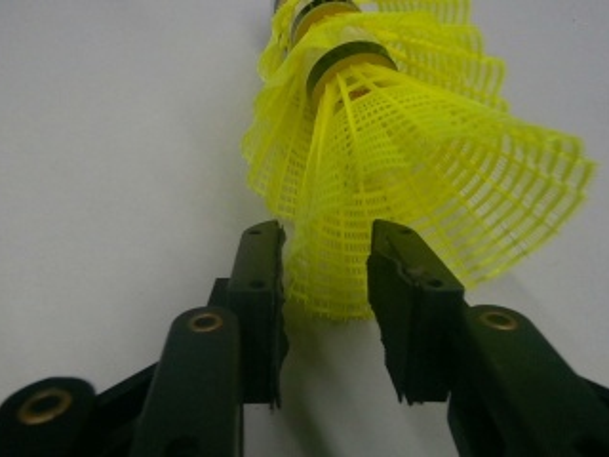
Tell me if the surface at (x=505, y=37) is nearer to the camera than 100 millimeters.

no

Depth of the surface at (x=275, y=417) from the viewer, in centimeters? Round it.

10 centimeters, roughly.

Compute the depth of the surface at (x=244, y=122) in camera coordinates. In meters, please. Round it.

Somewhere near 0.14 meters.

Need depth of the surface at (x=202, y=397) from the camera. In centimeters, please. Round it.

5 centimeters from the camera.

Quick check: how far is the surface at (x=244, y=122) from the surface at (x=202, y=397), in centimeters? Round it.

roughly 11 centimeters

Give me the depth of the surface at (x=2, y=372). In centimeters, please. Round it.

I'd say 9 centimeters.

